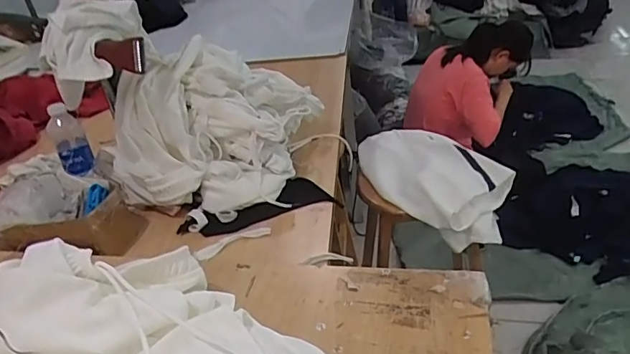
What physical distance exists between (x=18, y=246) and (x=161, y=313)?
418 millimetres

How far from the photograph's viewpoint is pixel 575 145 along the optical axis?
2.232m

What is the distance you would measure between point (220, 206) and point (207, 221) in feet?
0.149

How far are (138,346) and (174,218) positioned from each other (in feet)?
1.369

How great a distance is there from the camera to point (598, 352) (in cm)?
114.0

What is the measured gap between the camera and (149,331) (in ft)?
1.786

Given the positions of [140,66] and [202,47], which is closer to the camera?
[140,66]

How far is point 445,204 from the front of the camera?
1.016 metres

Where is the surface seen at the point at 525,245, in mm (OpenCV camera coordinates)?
(719, 234, 1727)

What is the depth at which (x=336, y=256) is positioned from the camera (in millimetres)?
782

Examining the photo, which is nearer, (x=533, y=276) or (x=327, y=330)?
(x=327, y=330)

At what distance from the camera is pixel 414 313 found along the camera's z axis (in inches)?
24.20

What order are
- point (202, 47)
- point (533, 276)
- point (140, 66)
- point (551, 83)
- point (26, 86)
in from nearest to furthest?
point (140, 66) → point (202, 47) → point (26, 86) → point (533, 276) → point (551, 83)

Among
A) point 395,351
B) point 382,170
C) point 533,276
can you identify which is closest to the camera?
point 395,351

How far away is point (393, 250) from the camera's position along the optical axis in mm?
1837

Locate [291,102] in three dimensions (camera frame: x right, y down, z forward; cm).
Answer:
(-4.9, -15.8, 106.5)

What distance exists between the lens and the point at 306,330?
2.007 ft

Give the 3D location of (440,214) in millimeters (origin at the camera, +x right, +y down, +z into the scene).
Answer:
(251, 76, 1015)

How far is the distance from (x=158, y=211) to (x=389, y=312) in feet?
1.674

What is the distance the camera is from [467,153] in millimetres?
1114

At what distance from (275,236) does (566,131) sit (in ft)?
6.351

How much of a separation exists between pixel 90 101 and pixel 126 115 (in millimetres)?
593

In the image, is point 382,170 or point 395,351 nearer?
point 395,351
